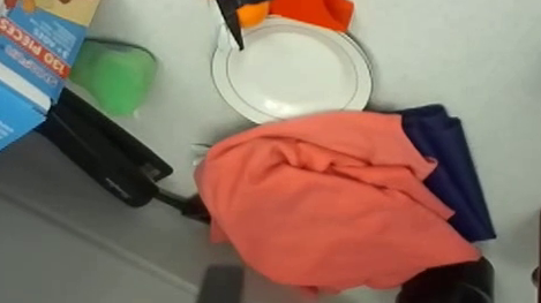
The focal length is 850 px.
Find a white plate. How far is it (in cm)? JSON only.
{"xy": [297, 74], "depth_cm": 80.0}
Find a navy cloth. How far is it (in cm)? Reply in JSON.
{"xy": [430, 128], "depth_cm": 83.6}
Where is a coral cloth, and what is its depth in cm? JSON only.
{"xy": [323, 206], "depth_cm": 89.4}
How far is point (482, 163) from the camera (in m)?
0.89
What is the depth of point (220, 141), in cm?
91.8
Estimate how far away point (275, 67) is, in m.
0.80
